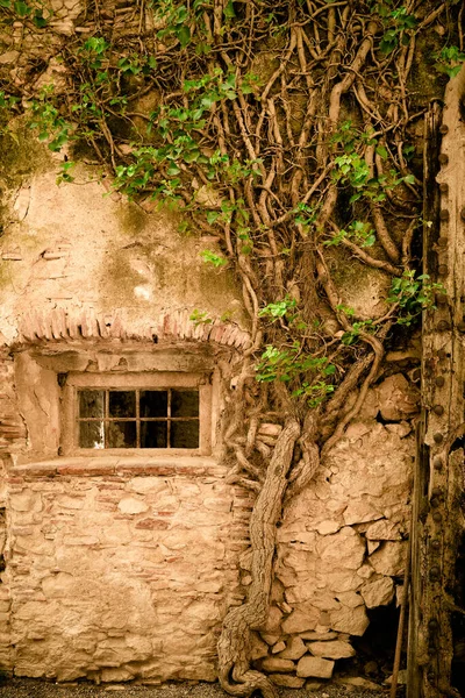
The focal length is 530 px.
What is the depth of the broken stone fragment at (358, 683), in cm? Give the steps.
Endpoints: (337, 683), (379, 685)
Real size ≈ 24.3 cm
Size in pixels = √((379 − 337)² + (685 − 683)²) = 42 px
Distance from the camera = focal length × real size ÷ size in pixels = 530 × 24.3 ÷ 42 = 306.6 cm
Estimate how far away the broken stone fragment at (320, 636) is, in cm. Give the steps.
Endpoints: (299, 636), (337, 636)
Real size ≈ 22.1 cm
Size in pixels = 337 − 299 = 38 px
Distance from the camera = focal length × real size ÷ size in pixels = 530 × 22.1 ÷ 38 = 308.2 cm
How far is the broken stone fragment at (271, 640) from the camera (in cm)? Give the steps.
Endpoints: (260, 636), (280, 639)
Real size ≈ 11.5 cm
Size in pixels = √((280 − 260)² + (639 − 636)²) = 20 px
Distance from the camera = focal length × real size ÷ size in pixels = 530 × 11.5 ÷ 20 = 304.8 cm
